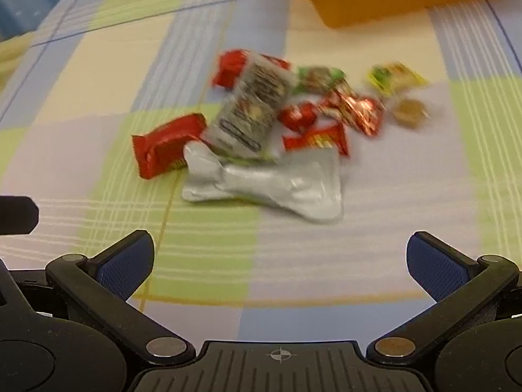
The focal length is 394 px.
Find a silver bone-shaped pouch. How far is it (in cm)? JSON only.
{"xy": [268, 186], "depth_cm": 25.8}
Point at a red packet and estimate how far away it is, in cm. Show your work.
Position in the image: (166, 143)
Endpoints: (163, 124), (180, 166)
Span in the image = √((180 - 163)² + (166 - 124)²) = 45 px
True span ≈ 3.5 cm
Depth = focal length × true span / span in the image = 394 × 3.5 / 45 = 30.6 cm
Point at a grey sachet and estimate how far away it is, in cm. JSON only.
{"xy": [252, 113], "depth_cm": 29.1}
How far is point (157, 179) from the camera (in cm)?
30.5
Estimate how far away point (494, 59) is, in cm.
31.0
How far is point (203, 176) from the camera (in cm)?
27.3
